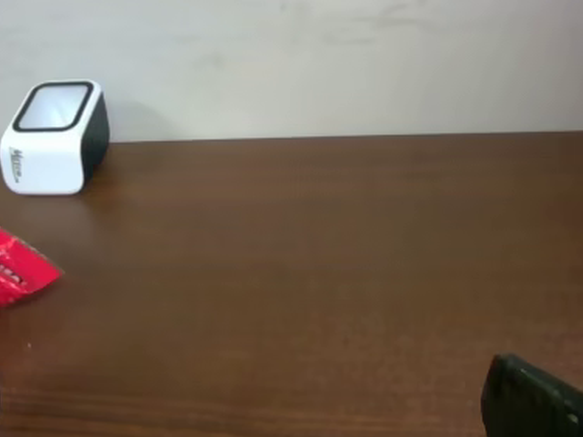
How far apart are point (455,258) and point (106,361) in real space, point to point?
10.8 inches
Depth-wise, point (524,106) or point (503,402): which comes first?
point (503,402)
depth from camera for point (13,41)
22.0 inches
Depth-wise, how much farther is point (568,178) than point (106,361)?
8.3 inches
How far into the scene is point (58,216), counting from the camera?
18.8 inches
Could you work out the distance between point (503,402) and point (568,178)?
19.9 inches
